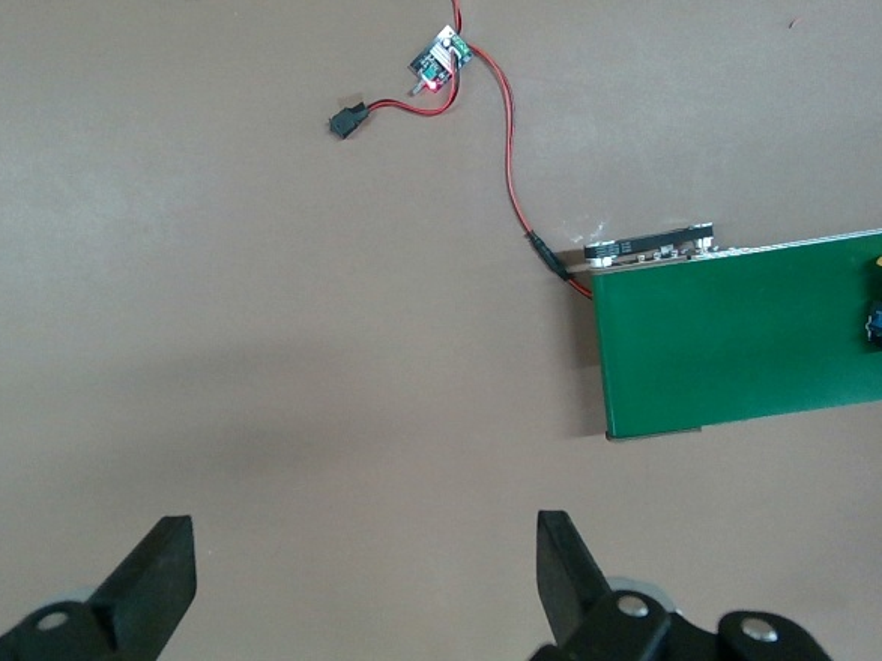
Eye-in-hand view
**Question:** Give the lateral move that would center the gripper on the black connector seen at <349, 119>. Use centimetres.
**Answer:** left: 4.3

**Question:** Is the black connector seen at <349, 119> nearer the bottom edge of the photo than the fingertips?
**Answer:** no

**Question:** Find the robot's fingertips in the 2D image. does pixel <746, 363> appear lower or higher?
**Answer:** higher

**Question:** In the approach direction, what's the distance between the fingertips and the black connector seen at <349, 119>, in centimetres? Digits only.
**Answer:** 39.5

